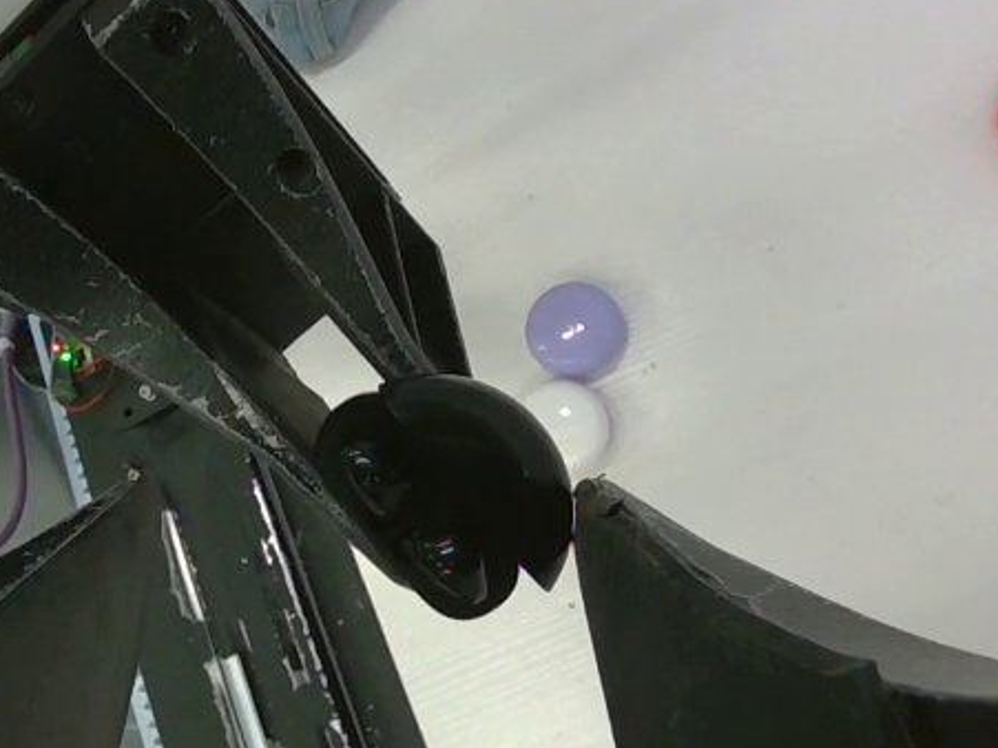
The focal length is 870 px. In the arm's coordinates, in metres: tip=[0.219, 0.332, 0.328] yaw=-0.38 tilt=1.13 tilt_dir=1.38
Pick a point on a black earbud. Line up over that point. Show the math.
Black earbud: at (448, 472)
Spot straight below the gripper: (393, 503)
Error right in the picture: about 0.012 m
Error up in the picture: about 0.005 m
Picture right, in the arm's axes = (cos(yaw), sin(yaw)) = (cos(-0.38), sin(-0.38)) = (0.929, -0.371)
Picture up, in the arm's axes = (-sin(yaw), cos(yaw)) = (0.371, 0.929)
Move = error right * picture right + error up * picture up = 0.012 * (0.929, -0.371) + 0.005 * (0.371, 0.929) = (0.013, 0.000) m
Target = tip + move = (0.219, 0.332) + (0.013, 0.000) = (0.232, 0.332) m
Length of the move = sqrt(0.013^2 + 0.000^2) = 0.013 m
Lined up before moving (within 0.02 m)? 0.013 < 0.02, so yes
